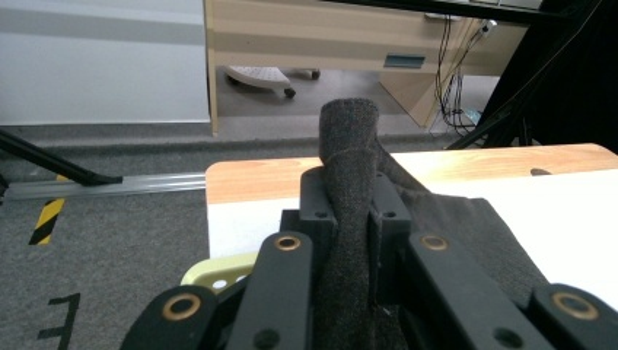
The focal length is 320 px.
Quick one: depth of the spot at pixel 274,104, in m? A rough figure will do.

1.74m

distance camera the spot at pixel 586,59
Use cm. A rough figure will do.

127cm

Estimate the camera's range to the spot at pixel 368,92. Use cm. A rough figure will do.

205cm

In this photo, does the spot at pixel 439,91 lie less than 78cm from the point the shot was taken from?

nope

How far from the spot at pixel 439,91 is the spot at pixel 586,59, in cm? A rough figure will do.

59cm

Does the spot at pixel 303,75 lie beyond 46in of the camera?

yep

